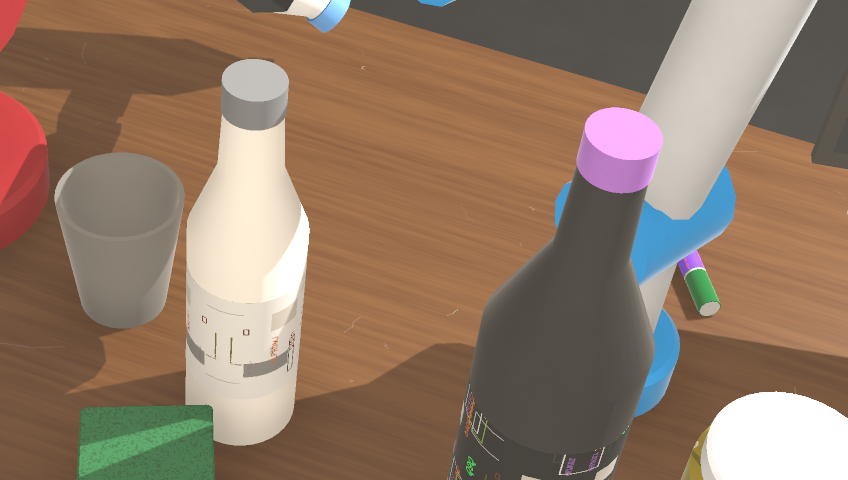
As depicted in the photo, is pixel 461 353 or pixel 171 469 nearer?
pixel 171 469

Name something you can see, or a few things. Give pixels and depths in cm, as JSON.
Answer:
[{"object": "cup", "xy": [121, 208], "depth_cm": 87.0}]

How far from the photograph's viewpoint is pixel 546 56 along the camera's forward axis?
7.216 ft

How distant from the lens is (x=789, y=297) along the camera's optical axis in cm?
94.7

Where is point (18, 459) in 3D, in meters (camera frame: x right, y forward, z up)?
(-0.214, 0.795, -0.116)

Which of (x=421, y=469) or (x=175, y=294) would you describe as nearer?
(x=421, y=469)

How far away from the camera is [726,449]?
67.0cm

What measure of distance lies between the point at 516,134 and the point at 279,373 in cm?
31.1

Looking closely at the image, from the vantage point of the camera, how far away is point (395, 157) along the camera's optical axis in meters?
0.997

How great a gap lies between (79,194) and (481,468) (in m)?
0.304

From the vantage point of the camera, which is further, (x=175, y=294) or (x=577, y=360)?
(x=175, y=294)

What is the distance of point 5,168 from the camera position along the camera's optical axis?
0.897 metres

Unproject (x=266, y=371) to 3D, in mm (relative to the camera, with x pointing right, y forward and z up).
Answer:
(-81, 779, -68)

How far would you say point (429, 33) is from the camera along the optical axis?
3.594 feet

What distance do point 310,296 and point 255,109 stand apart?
24.9 cm

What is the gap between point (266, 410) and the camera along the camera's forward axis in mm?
803

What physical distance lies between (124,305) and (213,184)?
165 mm

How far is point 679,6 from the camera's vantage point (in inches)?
91.62
